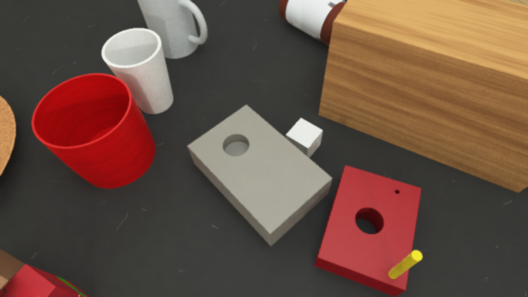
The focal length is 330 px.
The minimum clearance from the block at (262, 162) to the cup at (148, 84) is 0.09 m.
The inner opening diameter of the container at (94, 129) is 0.09 m.
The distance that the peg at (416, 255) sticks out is 0.06 m.
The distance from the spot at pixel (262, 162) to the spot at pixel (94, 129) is 0.23 m.
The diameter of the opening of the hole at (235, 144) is 0.03 m.
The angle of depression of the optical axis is 57°.
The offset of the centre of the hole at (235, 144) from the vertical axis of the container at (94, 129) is 0.15 m.
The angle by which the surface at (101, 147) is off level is 90°.
